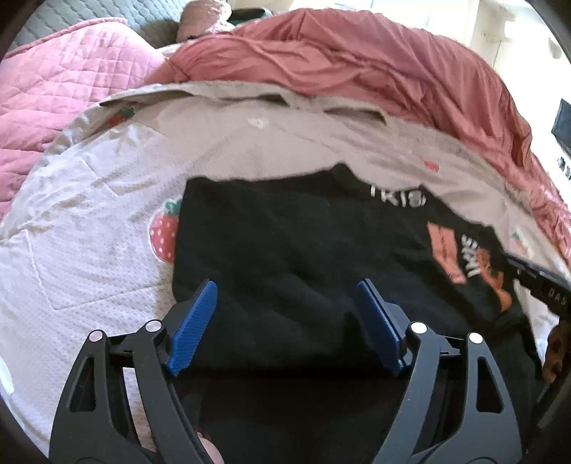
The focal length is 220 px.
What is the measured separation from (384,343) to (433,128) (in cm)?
68.7

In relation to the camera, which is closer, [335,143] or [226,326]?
[226,326]

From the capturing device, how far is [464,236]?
20.7cm

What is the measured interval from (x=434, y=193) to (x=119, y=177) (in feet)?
1.397

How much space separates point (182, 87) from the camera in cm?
30.2

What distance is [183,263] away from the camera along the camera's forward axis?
13.2 cm

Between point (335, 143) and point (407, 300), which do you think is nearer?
point (407, 300)

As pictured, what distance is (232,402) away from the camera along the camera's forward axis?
8.2 centimetres

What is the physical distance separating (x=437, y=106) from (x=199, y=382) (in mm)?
729

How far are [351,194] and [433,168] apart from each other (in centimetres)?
24.7

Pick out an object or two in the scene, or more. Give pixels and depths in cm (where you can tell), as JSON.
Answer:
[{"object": "strawberry-print sheet", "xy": [89, 250]}, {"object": "rumpled red duvet", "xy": [357, 71], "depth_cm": 41.2}]

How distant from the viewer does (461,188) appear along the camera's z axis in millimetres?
312

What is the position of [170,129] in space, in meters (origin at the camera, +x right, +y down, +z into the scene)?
(-0.171, -0.146, 0.271)

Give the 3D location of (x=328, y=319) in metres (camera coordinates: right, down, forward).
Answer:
(0.023, 0.049, 0.108)

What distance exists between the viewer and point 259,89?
1.220ft

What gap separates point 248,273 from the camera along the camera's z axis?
5.07 inches

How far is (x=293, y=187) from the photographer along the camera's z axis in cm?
21.1

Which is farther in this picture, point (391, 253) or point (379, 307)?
point (391, 253)
